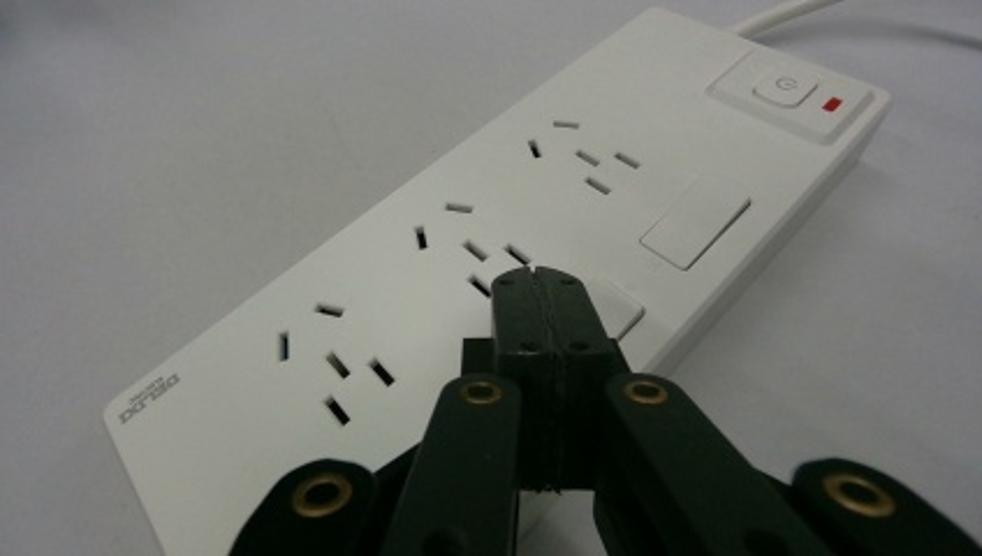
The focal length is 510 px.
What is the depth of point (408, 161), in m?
0.186
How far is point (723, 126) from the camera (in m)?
0.143
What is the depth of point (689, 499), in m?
0.051
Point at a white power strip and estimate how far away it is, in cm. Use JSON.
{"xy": [645, 177], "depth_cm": 13.6}
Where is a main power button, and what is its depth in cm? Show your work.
Pixel: (786, 86)
Opposite edges: (758, 81), (809, 94)
Span in pixels = √((809 − 758)² + (94 − 81)²) = 53 px
Physical span ≈ 1.4 cm
Distance = focal length × physical span / span in pixels = 510 × 1.4 / 53 = 13.5 cm
